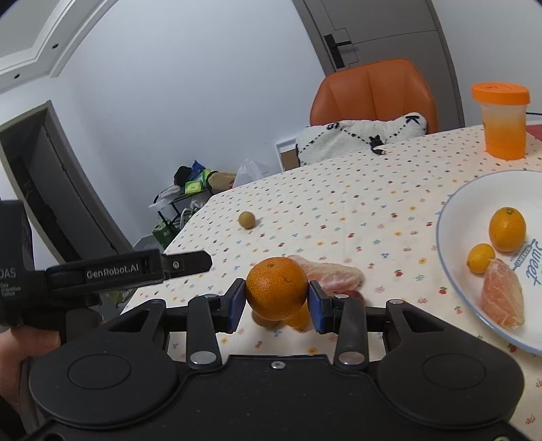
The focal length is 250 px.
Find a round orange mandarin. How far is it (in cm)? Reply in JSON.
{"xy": [276, 288], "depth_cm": 12.3}
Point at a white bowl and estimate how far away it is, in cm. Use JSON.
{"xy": [443, 217], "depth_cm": 18.2}
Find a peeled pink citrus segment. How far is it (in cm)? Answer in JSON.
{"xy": [335, 274], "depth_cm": 21.3}
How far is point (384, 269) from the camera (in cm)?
21.6
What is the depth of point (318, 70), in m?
1.39
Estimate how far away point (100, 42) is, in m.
1.37
